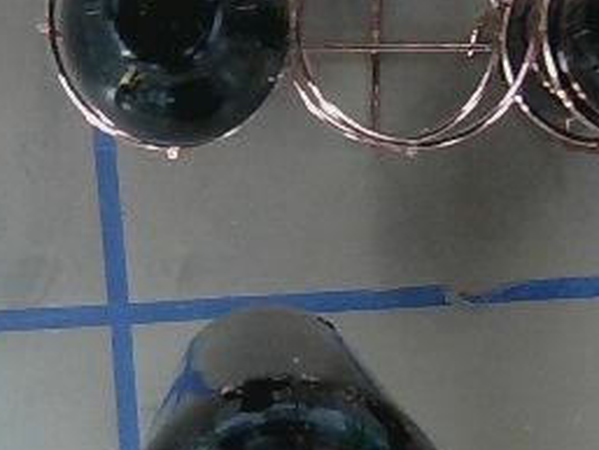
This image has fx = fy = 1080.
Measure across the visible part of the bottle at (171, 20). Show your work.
Real size ≈ 7.5 cm
Opposite edges: (52, 20), (287, 20)
Apparent size = 287 - 52 = 235 px
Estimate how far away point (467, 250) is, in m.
0.502
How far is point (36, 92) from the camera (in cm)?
48.6
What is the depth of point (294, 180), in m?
0.495
